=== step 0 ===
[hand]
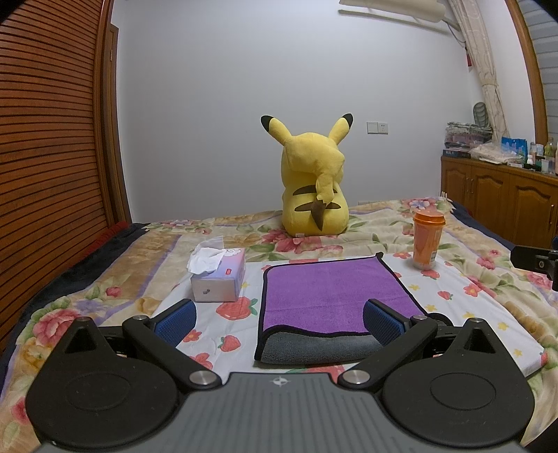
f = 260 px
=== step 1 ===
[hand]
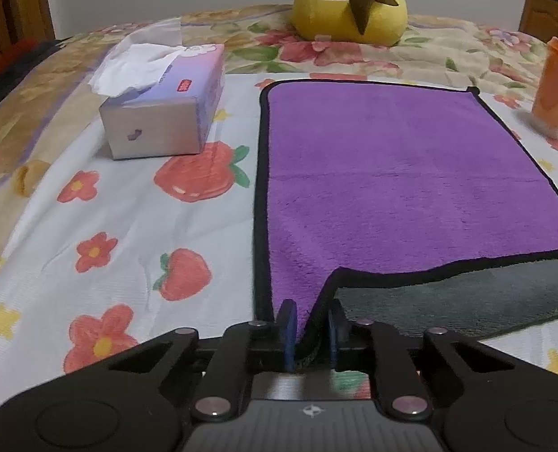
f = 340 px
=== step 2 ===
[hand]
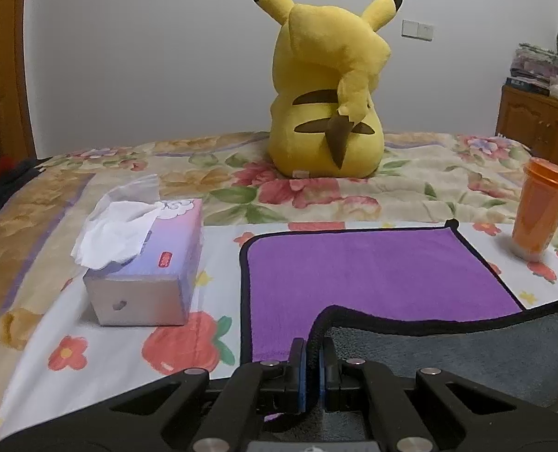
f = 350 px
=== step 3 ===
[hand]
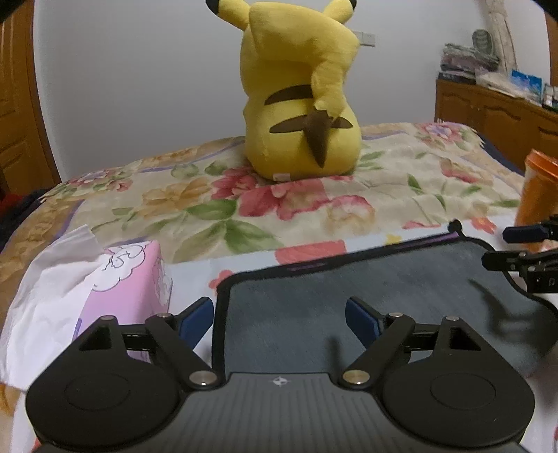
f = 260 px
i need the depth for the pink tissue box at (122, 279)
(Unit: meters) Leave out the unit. 0.17
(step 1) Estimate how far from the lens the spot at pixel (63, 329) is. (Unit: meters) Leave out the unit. 0.17
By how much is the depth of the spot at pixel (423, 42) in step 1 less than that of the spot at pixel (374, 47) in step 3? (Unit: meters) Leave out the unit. 0.53
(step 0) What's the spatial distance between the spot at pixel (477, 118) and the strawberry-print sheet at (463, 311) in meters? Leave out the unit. 2.15
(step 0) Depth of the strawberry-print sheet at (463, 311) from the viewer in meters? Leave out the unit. 0.39
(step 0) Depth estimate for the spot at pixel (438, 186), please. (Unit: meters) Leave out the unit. 1.87
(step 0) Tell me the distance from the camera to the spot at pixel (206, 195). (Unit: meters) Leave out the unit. 1.86
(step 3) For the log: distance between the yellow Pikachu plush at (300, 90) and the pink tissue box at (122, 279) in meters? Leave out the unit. 0.40
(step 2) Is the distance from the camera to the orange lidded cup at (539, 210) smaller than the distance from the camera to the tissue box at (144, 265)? No
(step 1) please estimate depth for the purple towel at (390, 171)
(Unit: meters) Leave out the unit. 0.26
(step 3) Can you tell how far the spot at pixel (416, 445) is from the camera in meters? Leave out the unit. 0.03
